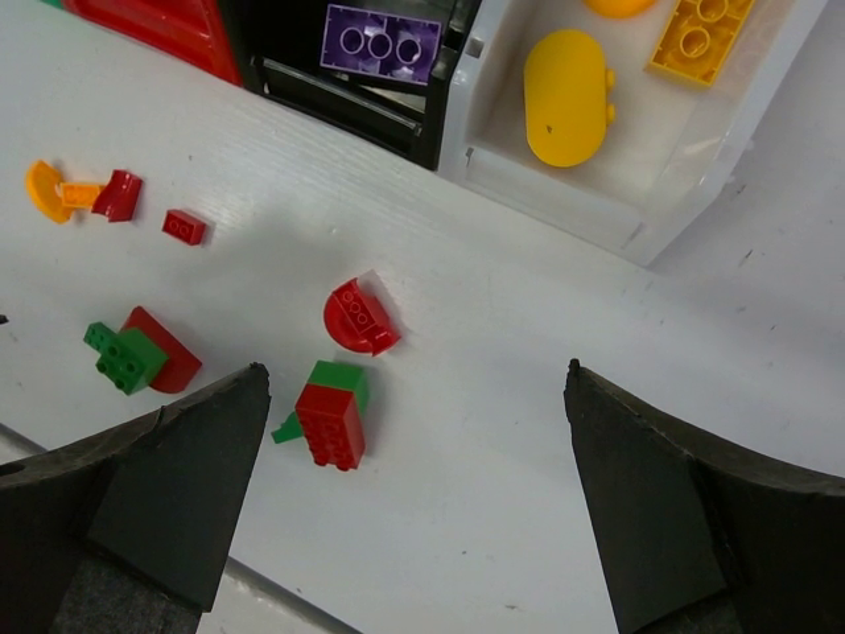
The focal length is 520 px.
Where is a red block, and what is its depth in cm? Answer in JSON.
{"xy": [330, 424], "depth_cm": 31.1}
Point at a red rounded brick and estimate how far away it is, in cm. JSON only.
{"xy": [361, 317], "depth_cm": 32.1}
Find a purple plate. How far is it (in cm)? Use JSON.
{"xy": [380, 40], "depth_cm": 27.6}
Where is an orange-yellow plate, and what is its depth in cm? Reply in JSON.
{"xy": [701, 35], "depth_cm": 24.6}
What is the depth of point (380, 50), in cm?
27.7
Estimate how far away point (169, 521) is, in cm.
9.6
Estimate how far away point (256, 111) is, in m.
0.323
